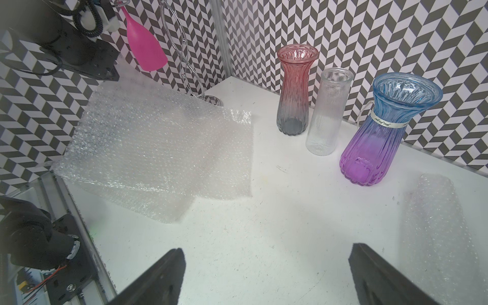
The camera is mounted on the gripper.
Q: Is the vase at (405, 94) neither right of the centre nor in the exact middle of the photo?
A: No.
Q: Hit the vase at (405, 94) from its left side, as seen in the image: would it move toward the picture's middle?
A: No.
